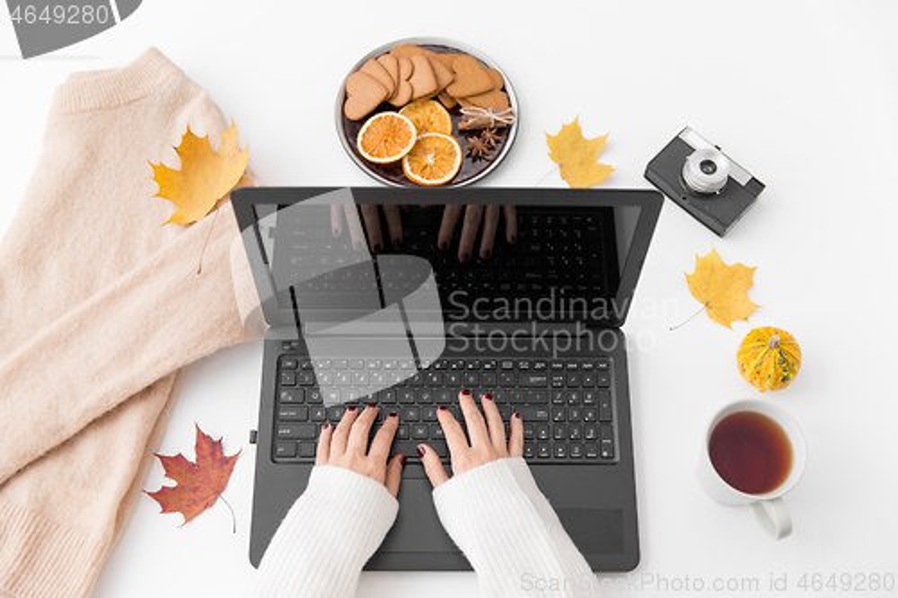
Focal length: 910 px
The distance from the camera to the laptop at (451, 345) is 0.90 m.
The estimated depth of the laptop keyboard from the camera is 0.89 m.
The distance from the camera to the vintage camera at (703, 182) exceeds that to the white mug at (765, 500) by 0.13 m.
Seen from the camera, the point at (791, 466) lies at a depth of 0.81 m.
